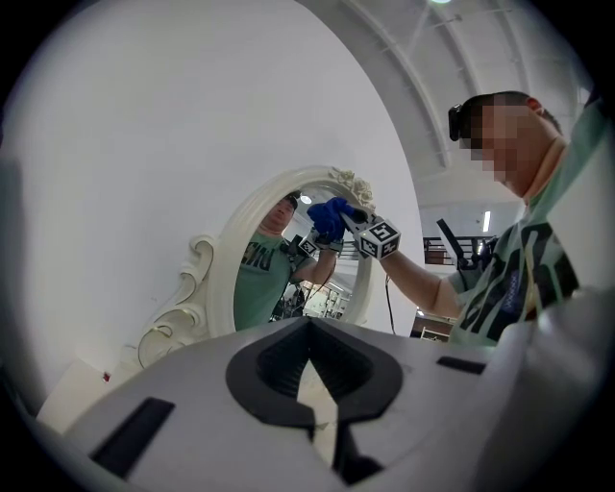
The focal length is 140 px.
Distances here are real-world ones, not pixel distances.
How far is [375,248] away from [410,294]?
23.7 cm

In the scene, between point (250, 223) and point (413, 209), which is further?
point (413, 209)

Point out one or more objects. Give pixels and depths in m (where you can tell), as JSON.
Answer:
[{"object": "cloth", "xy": [329, 216], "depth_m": 0.410}, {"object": "mirror", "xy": [274, 283]}]

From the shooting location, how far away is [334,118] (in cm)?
47.0

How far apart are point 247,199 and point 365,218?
0.318 m

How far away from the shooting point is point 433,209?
3861 mm

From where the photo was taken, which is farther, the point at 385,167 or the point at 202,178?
the point at 385,167

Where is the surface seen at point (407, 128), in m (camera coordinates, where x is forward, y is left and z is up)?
(3.088, -2.977, 3.522)

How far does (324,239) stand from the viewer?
44.8 centimetres

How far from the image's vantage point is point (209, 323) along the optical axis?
21.5 centimetres

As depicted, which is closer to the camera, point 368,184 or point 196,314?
point 196,314

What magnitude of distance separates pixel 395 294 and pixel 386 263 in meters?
0.592

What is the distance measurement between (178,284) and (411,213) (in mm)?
1549

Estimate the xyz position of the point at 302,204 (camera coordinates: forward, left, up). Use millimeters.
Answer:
(401, 16, 119)

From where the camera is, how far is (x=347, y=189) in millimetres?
451

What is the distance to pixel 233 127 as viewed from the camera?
10.01 inches

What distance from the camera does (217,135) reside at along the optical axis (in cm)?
23.5

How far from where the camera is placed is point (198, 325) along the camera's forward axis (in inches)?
8.05
